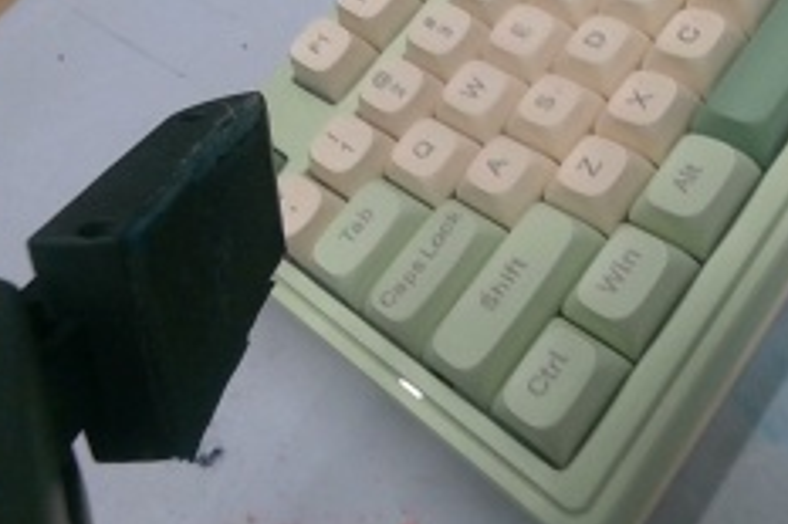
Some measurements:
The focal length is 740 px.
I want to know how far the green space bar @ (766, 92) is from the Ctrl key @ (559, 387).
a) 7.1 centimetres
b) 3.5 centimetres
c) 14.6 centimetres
a
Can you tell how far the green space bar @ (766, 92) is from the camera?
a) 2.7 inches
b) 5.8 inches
b
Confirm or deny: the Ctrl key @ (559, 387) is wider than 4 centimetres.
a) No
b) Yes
a
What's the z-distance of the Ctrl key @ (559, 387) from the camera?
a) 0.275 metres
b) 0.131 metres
b
